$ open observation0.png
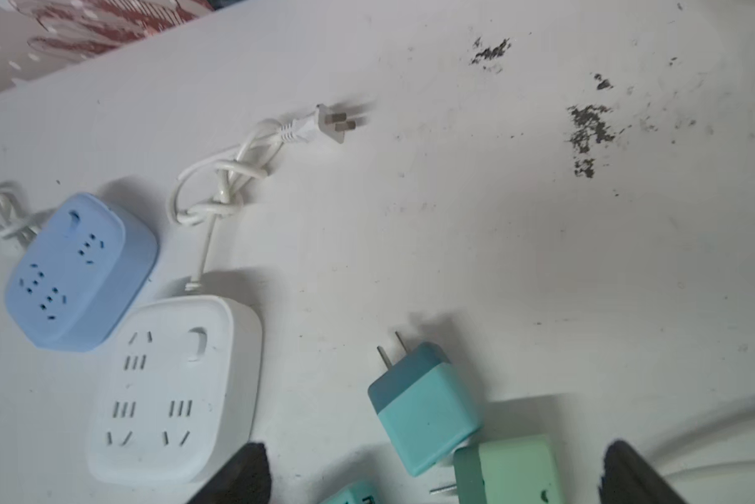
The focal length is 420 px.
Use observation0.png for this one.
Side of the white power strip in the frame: left.
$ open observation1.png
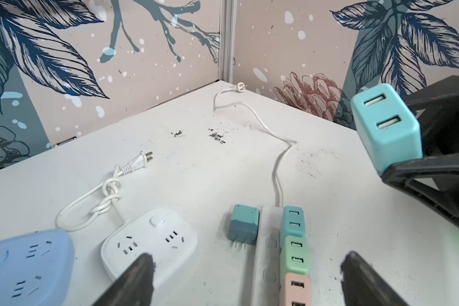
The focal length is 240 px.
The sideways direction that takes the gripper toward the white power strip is left.
